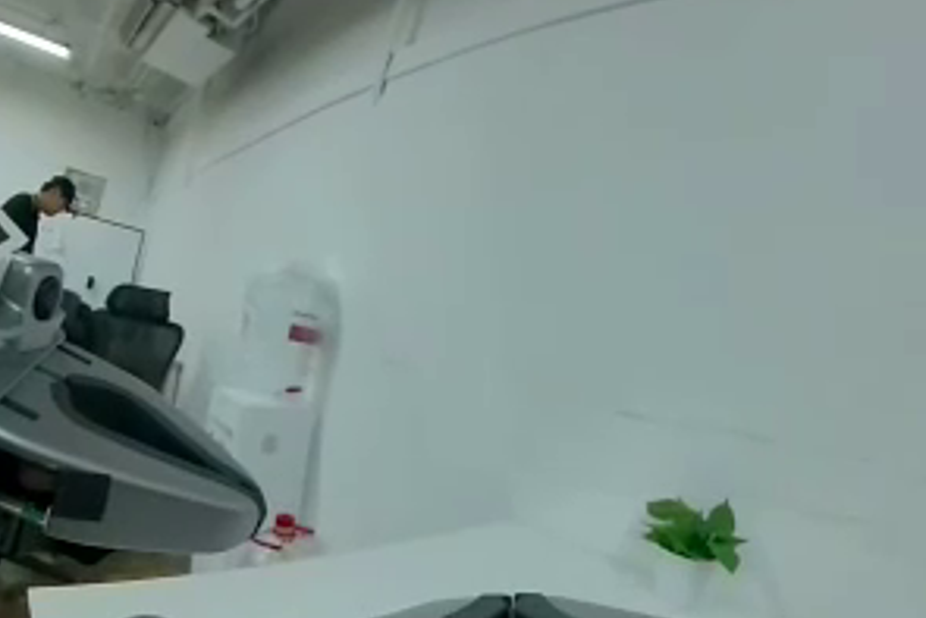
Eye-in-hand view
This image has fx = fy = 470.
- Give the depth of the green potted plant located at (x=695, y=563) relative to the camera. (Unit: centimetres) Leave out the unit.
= 73.0
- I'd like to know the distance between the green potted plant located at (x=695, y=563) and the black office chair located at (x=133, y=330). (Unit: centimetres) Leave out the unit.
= 239.2
